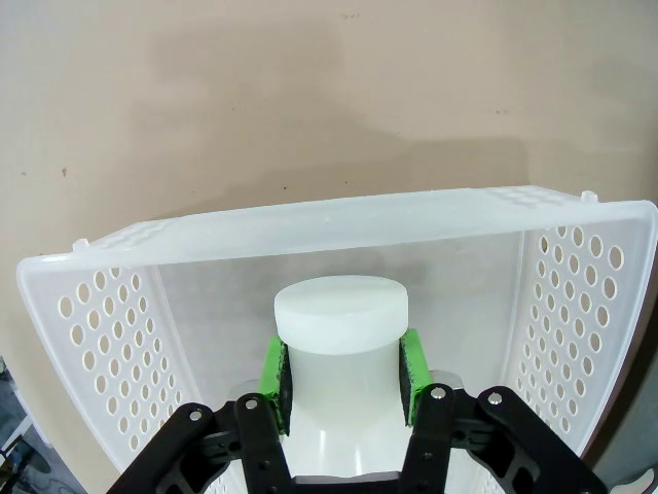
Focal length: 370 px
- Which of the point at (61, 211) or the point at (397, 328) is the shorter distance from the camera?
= point at (397, 328)
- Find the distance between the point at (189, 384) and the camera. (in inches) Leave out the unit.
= 7.7
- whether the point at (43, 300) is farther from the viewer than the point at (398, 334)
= nope
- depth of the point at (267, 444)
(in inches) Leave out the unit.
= 3.4
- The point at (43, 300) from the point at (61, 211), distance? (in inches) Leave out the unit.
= 3.3
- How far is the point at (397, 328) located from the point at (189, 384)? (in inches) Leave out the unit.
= 5.1
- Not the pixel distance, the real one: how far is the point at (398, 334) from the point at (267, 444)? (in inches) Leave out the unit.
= 2.7
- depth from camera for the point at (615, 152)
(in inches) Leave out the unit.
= 5.8
